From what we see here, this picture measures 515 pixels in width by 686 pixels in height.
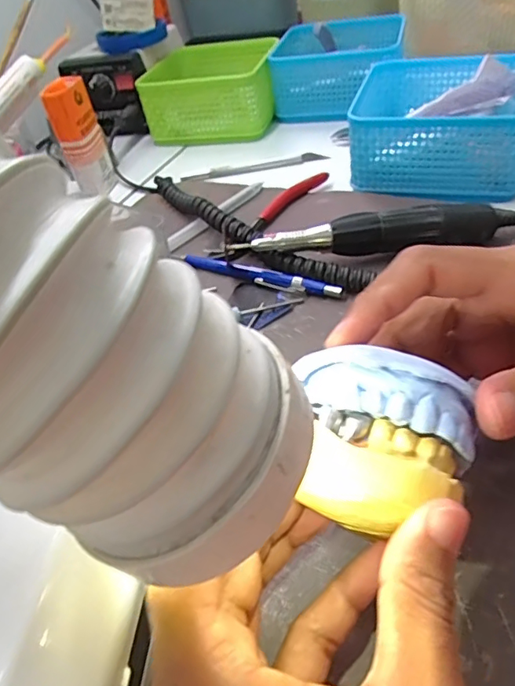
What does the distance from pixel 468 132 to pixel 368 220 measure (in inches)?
4.03

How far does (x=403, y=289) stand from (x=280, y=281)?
0.16 m

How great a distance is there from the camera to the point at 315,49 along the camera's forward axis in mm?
576

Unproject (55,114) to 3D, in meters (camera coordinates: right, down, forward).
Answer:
(-0.169, -0.191, 0.434)

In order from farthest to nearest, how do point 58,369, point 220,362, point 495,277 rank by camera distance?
point 495,277, point 220,362, point 58,369

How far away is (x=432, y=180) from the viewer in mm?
388

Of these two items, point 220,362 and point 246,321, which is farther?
point 246,321

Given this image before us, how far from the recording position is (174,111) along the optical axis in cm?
52.9

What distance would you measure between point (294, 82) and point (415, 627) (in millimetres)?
519

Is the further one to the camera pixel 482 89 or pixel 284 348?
pixel 482 89

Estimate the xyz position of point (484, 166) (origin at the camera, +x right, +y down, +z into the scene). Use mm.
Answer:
(162, -126, 370)

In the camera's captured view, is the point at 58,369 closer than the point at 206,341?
Yes

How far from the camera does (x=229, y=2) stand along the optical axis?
730 millimetres

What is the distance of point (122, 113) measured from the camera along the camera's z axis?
57.2cm

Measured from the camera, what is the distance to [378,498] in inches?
5.76

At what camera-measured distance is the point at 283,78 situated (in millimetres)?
525

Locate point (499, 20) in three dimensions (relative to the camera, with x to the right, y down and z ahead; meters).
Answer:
(0.279, -0.372, 0.597)

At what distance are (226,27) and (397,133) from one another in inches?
20.48

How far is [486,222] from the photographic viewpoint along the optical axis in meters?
0.34

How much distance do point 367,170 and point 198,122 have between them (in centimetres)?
21.7

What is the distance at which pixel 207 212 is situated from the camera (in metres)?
0.40

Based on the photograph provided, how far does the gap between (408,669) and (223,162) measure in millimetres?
519

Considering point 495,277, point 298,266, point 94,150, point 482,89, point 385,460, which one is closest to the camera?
point 385,460
